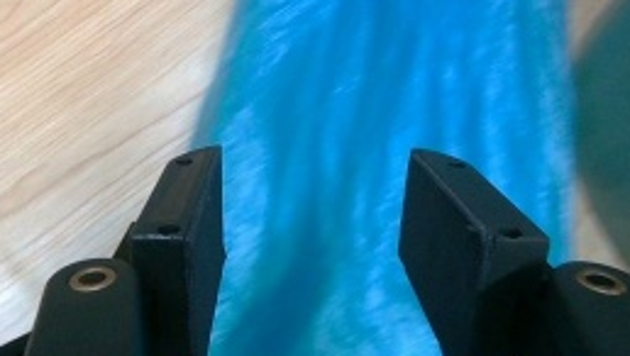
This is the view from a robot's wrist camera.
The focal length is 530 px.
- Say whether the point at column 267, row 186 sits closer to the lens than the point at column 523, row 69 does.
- yes
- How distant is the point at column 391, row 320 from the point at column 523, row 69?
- approximately 9.7 centimetres
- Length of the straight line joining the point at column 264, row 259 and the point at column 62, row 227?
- approximately 5.5 centimetres
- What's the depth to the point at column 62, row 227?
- approximately 13.6 centimetres
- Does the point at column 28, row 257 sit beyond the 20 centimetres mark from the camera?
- no
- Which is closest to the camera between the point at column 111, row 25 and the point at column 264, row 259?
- the point at column 264, row 259
